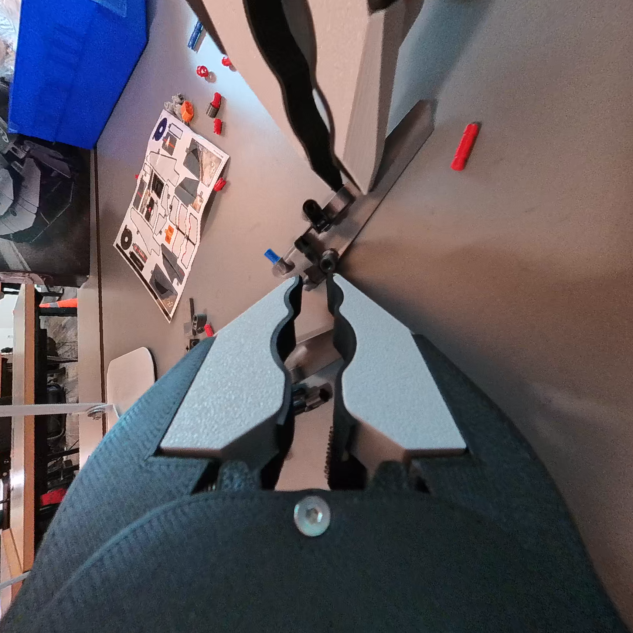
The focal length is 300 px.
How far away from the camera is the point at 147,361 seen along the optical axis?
1.035 ft

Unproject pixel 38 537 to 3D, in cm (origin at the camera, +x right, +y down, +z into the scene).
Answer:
(-120.1, 94.8, 130.8)

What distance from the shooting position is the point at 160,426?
6.8cm

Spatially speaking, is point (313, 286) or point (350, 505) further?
point (313, 286)

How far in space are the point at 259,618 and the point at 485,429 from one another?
0.181 feet

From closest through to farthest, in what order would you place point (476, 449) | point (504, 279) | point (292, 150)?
1. point (476, 449)
2. point (504, 279)
3. point (292, 150)

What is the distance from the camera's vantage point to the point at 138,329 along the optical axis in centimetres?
34.4

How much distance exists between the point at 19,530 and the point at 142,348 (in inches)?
65.39

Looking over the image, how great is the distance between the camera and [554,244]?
9.4 centimetres

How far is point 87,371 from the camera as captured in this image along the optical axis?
0.508 meters

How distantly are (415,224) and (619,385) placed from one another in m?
0.083

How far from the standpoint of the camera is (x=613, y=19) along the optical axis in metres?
0.085

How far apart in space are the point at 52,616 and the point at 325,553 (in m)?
0.037

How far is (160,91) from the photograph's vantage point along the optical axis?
1.021 ft

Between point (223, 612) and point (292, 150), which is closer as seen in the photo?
point (223, 612)

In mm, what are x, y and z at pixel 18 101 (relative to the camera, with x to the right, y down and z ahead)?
(-398, -287, 387)

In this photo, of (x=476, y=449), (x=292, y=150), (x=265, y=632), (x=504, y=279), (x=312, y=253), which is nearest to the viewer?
(x=265, y=632)

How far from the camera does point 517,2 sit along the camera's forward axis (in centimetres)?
10.0

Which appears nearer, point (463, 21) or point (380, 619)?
point (380, 619)

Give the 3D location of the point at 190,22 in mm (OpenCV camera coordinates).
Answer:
(-116, -271, 265)

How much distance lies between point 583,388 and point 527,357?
0.016 m

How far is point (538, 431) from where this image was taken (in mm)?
97

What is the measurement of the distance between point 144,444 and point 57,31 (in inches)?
18.73
